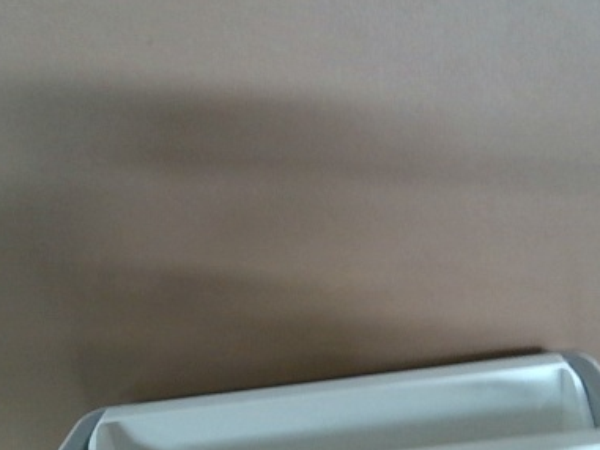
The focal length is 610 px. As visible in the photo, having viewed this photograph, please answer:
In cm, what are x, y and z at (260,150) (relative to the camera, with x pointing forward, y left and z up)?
(29.8, 1.9, 3.6)

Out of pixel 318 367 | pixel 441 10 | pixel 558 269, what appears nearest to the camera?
pixel 441 10

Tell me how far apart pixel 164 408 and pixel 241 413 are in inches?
1.73

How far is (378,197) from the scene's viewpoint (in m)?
0.303

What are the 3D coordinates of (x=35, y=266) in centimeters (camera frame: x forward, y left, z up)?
(32.1, 14.1, -2.2)

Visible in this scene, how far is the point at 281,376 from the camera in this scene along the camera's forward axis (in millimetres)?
336

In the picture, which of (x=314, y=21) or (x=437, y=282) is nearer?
(x=314, y=21)

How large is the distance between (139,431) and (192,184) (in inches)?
5.54

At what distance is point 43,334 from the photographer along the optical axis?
334 millimetres

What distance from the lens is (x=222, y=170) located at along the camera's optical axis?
11.89 inches

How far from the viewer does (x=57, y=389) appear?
0.344 meters

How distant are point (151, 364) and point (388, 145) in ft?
0.576

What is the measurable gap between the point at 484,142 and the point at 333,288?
0.340ft

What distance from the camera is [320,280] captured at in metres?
0.317

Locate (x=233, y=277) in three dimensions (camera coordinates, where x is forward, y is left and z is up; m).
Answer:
(0.319, 0.035, -0.028)

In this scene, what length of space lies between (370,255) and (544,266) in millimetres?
88

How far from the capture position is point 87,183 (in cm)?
30.6

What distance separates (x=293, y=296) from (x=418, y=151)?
97 mm

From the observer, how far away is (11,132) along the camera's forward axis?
0.983 ft

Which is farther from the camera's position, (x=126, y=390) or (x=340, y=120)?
(x=126, y=390)

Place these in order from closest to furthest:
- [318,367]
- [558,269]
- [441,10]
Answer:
[441,10], [558,269], [318,367]

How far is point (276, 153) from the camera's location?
0.979ft

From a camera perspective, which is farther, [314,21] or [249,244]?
[249,244]
